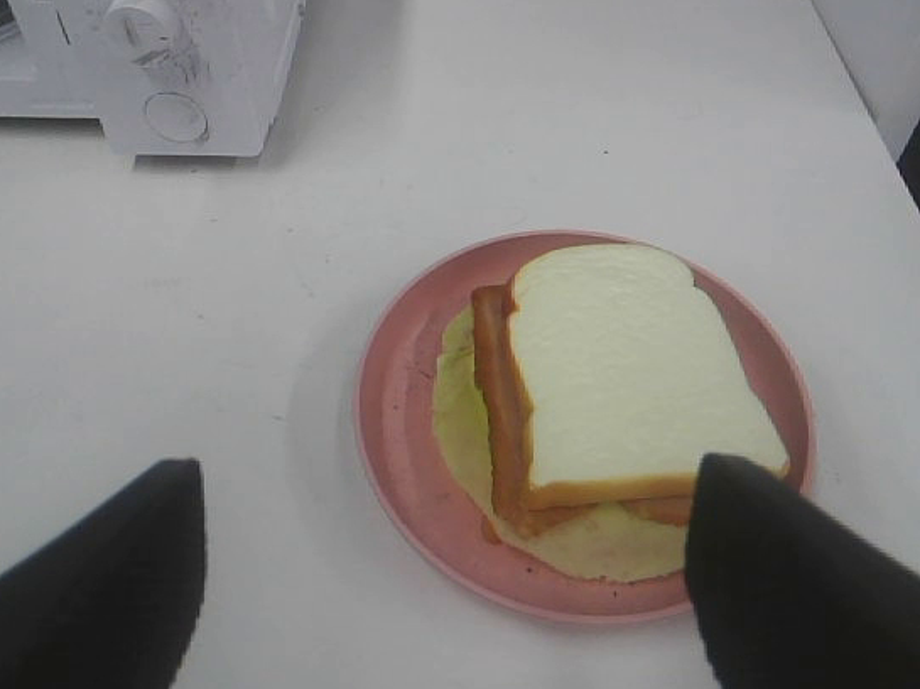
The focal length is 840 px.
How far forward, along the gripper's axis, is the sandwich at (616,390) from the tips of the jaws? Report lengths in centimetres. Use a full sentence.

The approach-axis offset between the TCP and the sandwich at (616,390) is 22.2 centimetres.

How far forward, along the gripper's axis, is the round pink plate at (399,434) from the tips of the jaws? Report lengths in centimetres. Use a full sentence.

The approach-axis offset between the TCP and the round pink plate at (399,434) is 24.4 centimetres.

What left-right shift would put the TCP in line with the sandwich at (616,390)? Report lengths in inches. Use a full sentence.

The off-center distance of the sandwich at (616,390) from the gripper centerline is 3.1 inches right.

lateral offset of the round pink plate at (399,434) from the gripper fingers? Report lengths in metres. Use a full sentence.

Seen from the wrist camera, the round pink plate at (399,434) is offset from the fingertips by 0.017 metres left.

